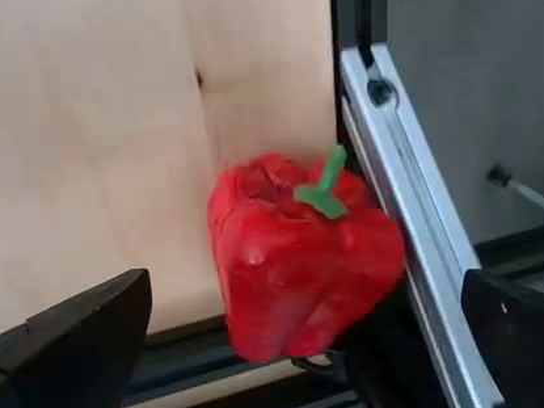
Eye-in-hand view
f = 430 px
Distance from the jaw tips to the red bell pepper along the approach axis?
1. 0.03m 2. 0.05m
1.

